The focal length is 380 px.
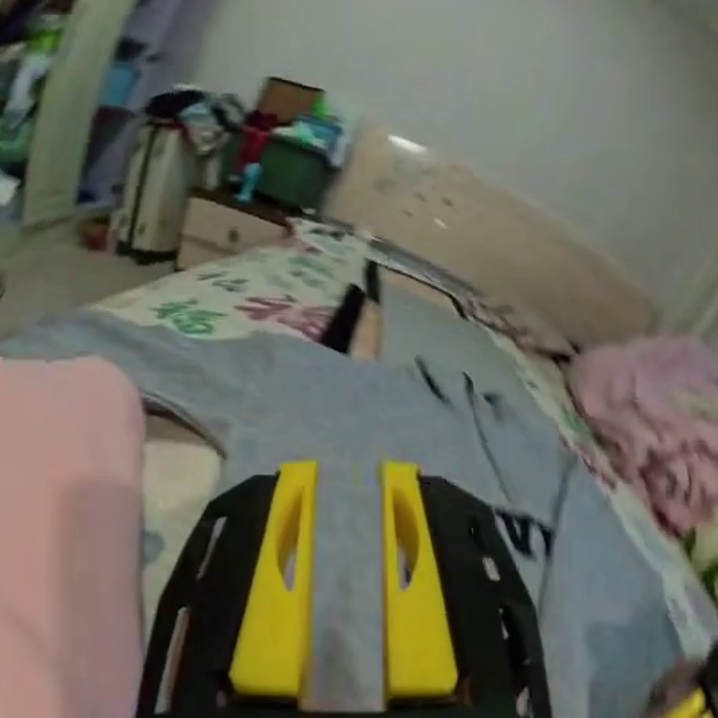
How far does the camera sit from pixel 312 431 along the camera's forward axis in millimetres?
442

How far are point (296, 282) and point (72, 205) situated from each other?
7.124 feet

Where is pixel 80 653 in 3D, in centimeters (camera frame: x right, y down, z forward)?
(-15.4, 14.7, 12.5)

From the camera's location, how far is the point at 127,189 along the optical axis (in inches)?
77.47

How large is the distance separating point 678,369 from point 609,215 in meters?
1.38

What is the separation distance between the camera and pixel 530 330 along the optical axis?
5.777 ft

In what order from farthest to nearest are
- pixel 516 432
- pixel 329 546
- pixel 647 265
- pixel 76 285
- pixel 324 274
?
1. pixel 647 265
2. pixel 76 285
3. pixel 324 274
4. pixel 516 432
5. pixel 329 546

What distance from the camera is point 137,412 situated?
0.33m

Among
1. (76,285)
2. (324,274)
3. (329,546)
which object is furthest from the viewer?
(76,285)

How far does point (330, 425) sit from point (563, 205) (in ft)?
7.93

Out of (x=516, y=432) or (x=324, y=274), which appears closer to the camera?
(x=516, y=432)

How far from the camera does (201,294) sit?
0.75 metres

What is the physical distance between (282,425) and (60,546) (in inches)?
10.98

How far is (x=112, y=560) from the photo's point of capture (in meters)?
0.19

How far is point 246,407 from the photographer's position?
425 mm

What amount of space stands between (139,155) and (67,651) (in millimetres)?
2505

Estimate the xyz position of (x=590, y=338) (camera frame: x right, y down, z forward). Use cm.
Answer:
(156.0, -20.9, 232.6)

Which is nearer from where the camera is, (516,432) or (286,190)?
(516,432)

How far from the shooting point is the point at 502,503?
48.8 centimetres

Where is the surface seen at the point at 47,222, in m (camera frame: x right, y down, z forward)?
(-1.927, -1.007, 1.878)

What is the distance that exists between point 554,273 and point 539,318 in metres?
0.56

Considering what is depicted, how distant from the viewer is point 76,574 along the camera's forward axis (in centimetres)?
16.0

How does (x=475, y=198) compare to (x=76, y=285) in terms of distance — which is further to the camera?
(x=475, y=198)
